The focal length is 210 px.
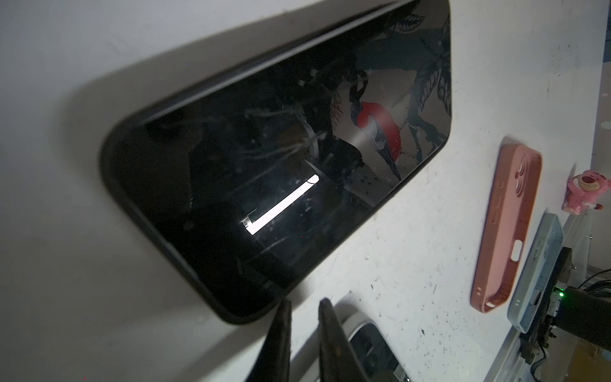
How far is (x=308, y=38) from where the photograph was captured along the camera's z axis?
0.080m

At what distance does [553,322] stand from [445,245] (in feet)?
1.229

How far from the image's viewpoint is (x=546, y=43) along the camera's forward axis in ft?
0.684

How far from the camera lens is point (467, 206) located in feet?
0.561

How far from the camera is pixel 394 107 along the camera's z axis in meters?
0.108

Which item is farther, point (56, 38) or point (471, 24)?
point (471, 24)

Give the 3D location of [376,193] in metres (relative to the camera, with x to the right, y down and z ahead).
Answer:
(0.037, 0.003, 0.111)

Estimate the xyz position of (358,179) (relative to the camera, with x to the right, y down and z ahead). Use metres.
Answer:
(0.026, -0.003, 0.102)

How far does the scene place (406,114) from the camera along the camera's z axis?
0.114 m

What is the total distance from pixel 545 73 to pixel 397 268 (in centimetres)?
26.0

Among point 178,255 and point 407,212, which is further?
point 407,212

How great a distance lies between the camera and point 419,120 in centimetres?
12.1

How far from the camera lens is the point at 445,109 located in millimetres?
133

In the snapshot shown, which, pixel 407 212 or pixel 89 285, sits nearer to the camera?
pixel 89 285

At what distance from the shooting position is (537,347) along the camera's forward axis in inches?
13.02

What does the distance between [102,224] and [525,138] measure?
0.326m

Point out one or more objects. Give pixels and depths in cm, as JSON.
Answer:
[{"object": "black case", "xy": [107, 172], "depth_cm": 5.6}]

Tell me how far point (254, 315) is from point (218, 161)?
0.193ft
